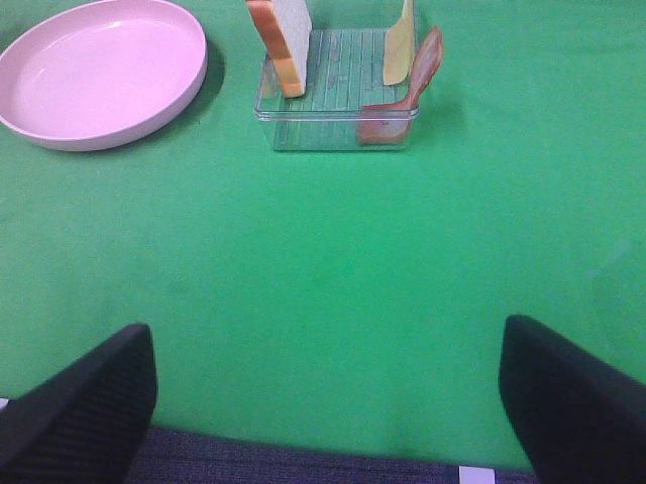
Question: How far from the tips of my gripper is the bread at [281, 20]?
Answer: The distance separating the bread at [281, 20] from the fingertips is 359 millimetres.

